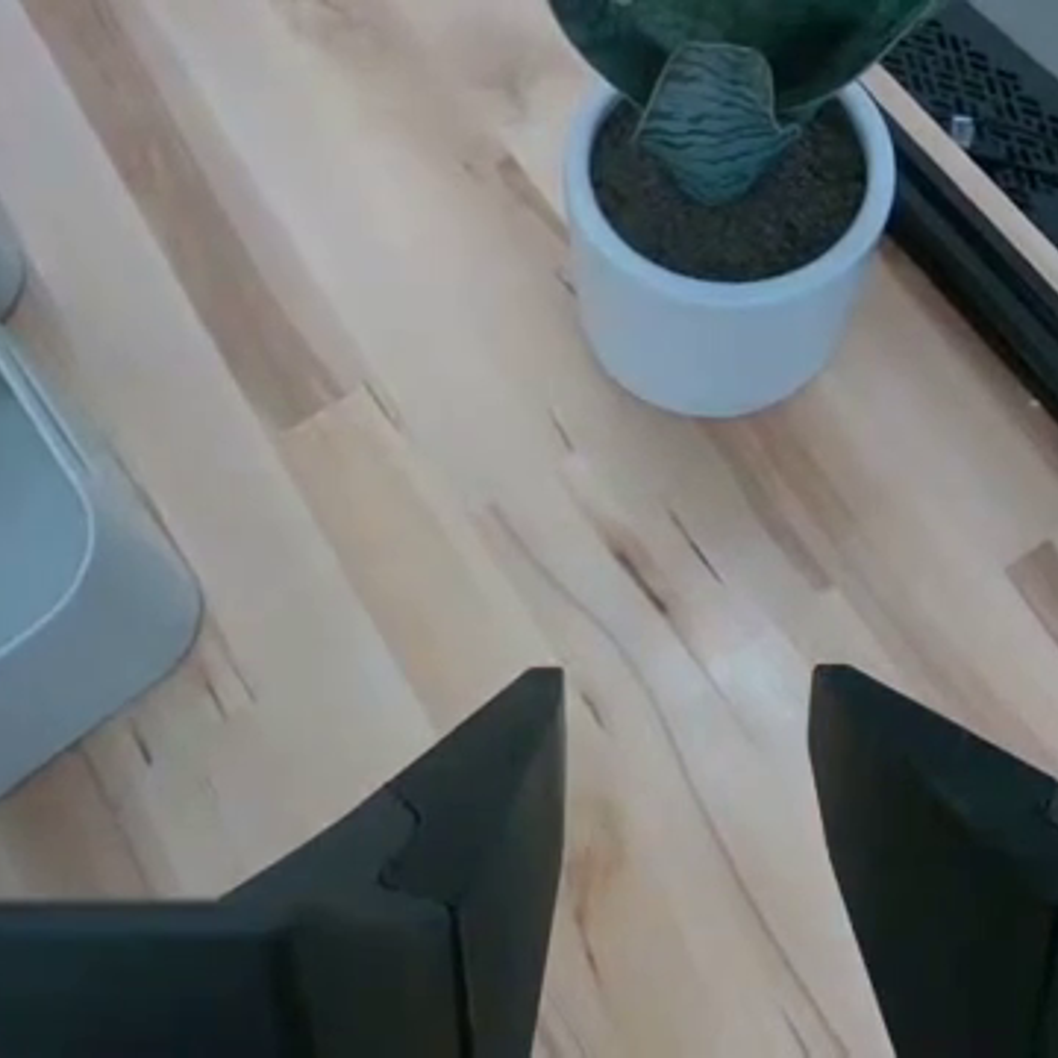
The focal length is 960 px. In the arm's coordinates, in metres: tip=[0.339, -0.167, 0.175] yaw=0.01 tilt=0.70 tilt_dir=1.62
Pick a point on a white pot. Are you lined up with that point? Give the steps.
White pot: pixel (715, 348)
Spot straight below the gripper: (652, 806)
Offset right in the picture ≈ 0.019 m
Offset up in the picture ≈ 0.128 m
Picture right, in the arm's axes = (cos(yaw), sin(yaw)) = (cos(0.01), sin(0.01)) = (1.000, 0.010)
Picture up, in the arm's axes = (-sin(yaw), cos(yaw)) = (-0.010, 1.000)
Move = offset right · picture right + offset up · picture up = 0.019 · (1.000, 0.010) + 0.128 · (-0.010, 1.000) = (0.018, 0.128) m
New position = tip + move = (0.339, -0.167) + (0.018, 0.128) = (0.357, -0.039) m
Distance to move = √(0.018² + 0.128²) = 0.129 m
Lined up (within 0.02 m)? 0.129 ≥ 0.02, so no
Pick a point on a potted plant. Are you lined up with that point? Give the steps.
Potted plant: pixel (727, 142)
Spot straight below the gripper: (652, 806)
Offset right in the picture ≈ 0.018 m
Offset up in the picture ≈ 0.148 m
Picture right, in the arm's axes = (cos(yaw), sin(yaw)) = (cos(0.01), sin(0.01)) = (1.000, 0.010)
Picture up, in the arm's axes = (-sin(yaw), cos(yaw)) = (-0.010, 1.000)
Move = offset right · picture right + offset up · picture up = 0.018 · (1.000, 0.010) + 0.148 · (-0.010, 1.000) = (0.017, 0.148) m
New position = tip + move = (0.339, -0.167) + (0.017, 0.148) = (0.356, -0.019) m
Distance to move = √(0.017² + 0.148²) = 0.149 m
Lined up (within 0.02 m)? 0.149 ≥ 0.02, so no
